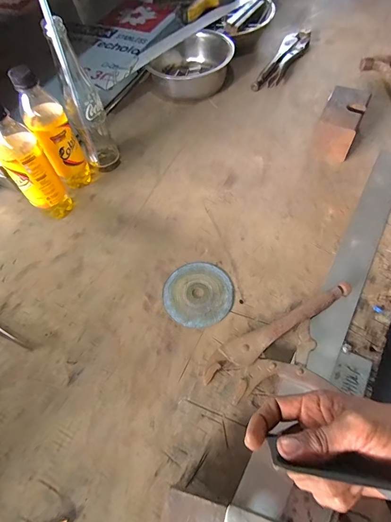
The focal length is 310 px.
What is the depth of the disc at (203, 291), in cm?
43.1
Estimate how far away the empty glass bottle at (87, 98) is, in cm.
48.0
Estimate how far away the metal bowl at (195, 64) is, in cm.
64.9
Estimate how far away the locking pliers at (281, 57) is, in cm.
68.8
